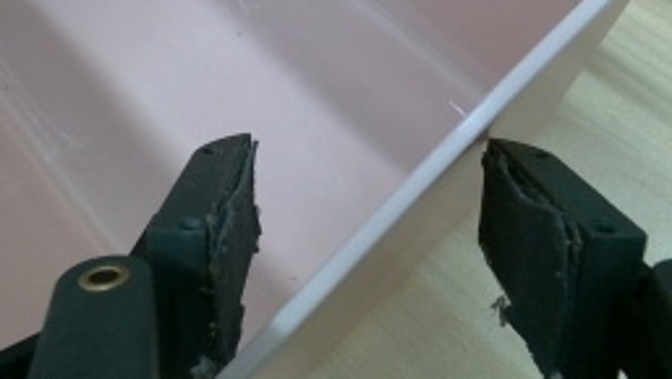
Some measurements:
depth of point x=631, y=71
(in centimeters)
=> Approximately 21 centimeters.
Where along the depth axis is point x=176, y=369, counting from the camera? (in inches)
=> The camera is 3 inches from point x=176, y=369.
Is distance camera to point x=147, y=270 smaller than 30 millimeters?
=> no
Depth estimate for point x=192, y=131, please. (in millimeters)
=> Approximately 218 millimeters.
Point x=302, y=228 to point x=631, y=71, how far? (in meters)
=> Looks like 0.14 meters.
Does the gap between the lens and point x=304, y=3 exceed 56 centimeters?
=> no
